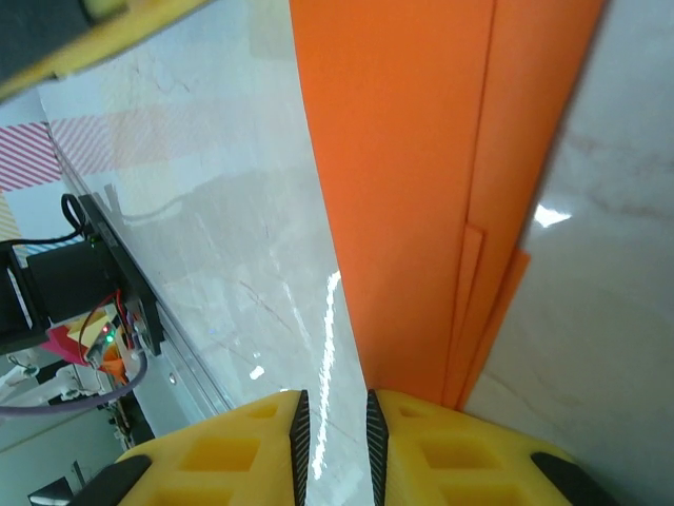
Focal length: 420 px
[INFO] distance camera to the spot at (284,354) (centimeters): 14.0
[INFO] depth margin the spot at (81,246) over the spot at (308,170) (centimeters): 26.4
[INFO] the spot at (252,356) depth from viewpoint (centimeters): 16.8
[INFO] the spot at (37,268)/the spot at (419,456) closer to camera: spot at (419,456)
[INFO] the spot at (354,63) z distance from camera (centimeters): 6.8
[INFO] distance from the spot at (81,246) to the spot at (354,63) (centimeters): 36.4
